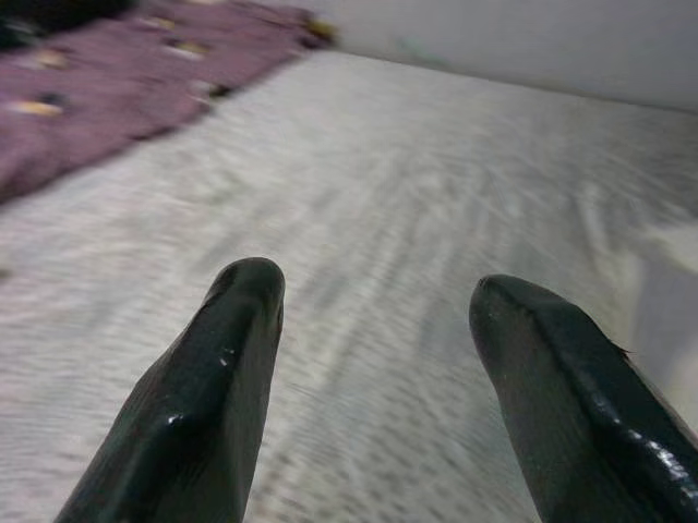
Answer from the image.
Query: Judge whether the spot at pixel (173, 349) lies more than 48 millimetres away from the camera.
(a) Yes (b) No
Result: (a)
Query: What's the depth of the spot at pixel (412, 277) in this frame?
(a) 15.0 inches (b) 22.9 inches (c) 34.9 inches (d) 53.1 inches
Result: (b)
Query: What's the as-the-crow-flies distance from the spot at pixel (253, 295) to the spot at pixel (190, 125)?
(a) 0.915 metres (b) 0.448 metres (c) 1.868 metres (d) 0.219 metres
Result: (a)
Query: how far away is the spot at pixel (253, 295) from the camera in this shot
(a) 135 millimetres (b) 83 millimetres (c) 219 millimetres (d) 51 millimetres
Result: (b)
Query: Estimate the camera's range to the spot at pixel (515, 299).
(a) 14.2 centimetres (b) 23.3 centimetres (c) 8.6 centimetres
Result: (c)
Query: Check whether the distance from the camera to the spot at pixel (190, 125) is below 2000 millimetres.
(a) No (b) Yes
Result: (b)
